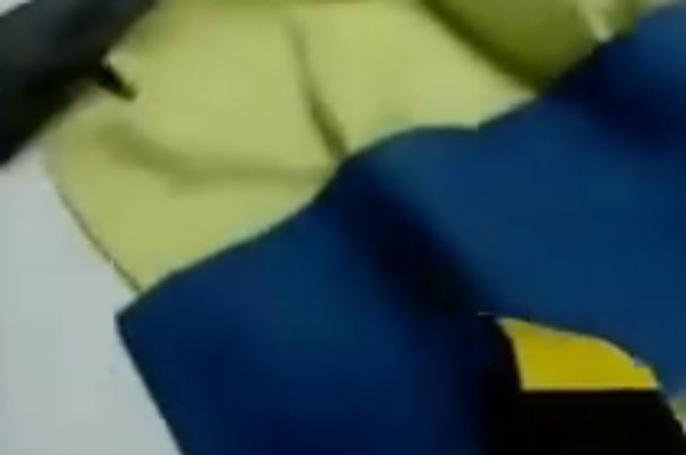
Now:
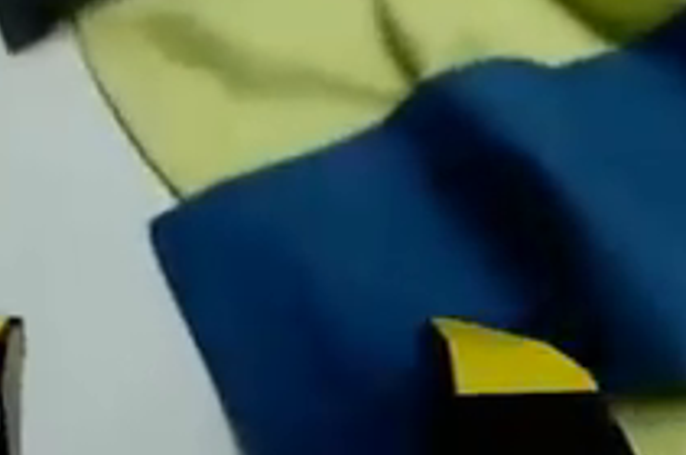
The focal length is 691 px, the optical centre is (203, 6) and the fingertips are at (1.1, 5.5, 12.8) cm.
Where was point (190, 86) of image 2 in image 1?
[140, 187]
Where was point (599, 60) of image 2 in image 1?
[517, 112]
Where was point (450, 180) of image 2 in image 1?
[377, 251]
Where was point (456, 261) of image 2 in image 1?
[385, 324]
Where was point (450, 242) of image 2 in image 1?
[378, 306]
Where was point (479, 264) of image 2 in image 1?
[406, 325]
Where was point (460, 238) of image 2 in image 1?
[387, 303]
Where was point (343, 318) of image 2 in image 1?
[290, 384]
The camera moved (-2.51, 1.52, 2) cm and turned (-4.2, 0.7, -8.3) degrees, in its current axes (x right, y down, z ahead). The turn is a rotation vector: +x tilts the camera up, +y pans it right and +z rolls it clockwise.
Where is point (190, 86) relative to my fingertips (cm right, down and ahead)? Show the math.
Match in image 1: (140, 187)
Lens distortion: small
Without the rotation = (140, 187) rotated by (4.2, -0.7, 8.3) degrees = (111, 123)
Disparity in x = 111 - 190 = -79 px
Pixels from centre = 111 - 203 = -92 px
Depth = (focal length * move right - pixels from centre * move ahead) / disparity = (691 * (-2.51) - (-92) * 2) / (-79) = (-1734.41 - (-184)) / (-79) = -1550.41 / (-79) = 19.6 cm
Right of the camera = (x - centre x) * depth / focal length = (190 - 203) * 19.6 / 691 = -0.4 cm
Down from the camera = (y - centre y) * depth / focal length = (86 - 6) * 19.6 / 691 = 2.3 cm
Offset = (right, down, depth) - fingertips = (-0.4, 2.3, 19.6) - (1.1, 5.5, 12.8) = (-1.5, -3.2, 6.8) cm
Between the fingers? no
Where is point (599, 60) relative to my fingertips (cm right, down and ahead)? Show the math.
Match in image 1: (517, 112)
Lens distortion: too large to triangulate
Depth ≈ 17.2 cm
Right of the camera ≈ 11.2 cm
Down from the camera ≈ 1.5 cm
Offset = (right, down, depth) - fingertips = (11.2, 1.5, 17.2) - (1.1, 5.5, 12.8) = (10.1, -4.0, 4.4) cm
Between the fingers? no
